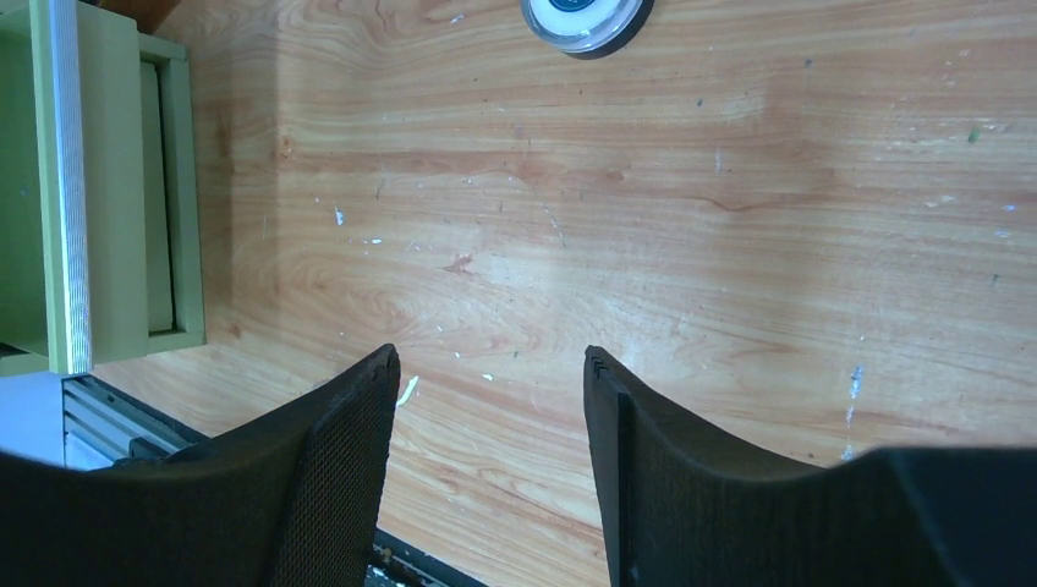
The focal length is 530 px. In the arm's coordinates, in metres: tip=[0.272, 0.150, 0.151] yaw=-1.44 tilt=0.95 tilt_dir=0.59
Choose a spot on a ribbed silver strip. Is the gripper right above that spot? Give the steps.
Ribbed silver strip: at (81, 335)
Spot straight below the gripper: (647, 317)
Gap right in the image ≈ -0.336 m
Gap up in the image ≈ -0.020 m
Image right, in the arm's axes = (cos(yaw), sin(yaw)) = (cos(-1.44), sin(-1.44)) = (0.130, -0.991)
Image up, in the arm's axes = (-sin(yaw), cos(yaw)) = (0.991, 0.130)
Move = gap right × image right + gap up × image up = -0.336 × (0.130, -0.991) + (-0.020) × (0.991, 0.130) = (-0.064, 0.330) m
Target = tip + move = (0.272, 0.150) + (-0.064, 0.330) = (0.208, 0.480) m
Length of the move = √((-0.064)² + 0.330²) = 0.336 m
Lined up (within 0.02 m)? 0.336 ≥ 0.02, so no
